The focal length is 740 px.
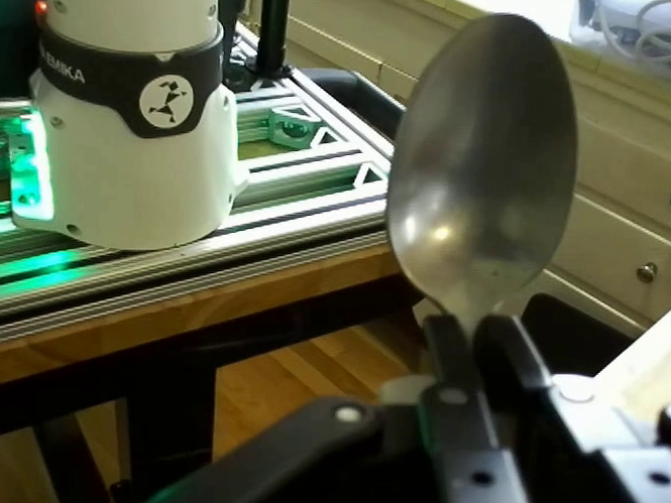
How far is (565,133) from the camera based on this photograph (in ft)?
0.548

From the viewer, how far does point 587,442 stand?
0.360ft

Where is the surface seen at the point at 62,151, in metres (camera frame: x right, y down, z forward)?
(-0.185, -0.067, 0.503)

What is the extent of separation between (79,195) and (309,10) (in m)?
1.202

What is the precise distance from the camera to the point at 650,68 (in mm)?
1101

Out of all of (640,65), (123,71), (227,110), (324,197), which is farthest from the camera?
(640,65)

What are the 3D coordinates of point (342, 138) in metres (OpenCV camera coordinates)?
(0.007, -0.109, 0.720)

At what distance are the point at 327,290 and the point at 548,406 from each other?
0.502 metres

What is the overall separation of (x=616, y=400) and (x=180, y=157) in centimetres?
34.8

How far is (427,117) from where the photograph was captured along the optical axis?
16.7 cm

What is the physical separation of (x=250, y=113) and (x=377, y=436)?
2.151ft

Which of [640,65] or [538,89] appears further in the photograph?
[640,65]

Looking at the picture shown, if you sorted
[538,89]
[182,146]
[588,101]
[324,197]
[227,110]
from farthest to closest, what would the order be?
1. [588,101]
2. [324,197]
3. [227,110]
4. [182,146]
5. [538,89]

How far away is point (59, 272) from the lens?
50.3cm

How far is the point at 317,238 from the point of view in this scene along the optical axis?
1.960 feet

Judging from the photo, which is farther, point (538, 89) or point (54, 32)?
point (54, 32)

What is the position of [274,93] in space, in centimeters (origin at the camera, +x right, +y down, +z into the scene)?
(-6.4, -16.5, 78.3)

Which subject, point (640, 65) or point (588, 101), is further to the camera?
point (588, 101)

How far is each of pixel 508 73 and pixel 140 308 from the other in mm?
417

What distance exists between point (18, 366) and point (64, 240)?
0.095m

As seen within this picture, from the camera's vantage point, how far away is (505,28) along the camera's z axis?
0.165 metres

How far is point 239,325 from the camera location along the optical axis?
0.599 m

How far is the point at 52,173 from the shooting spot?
0.517 meters
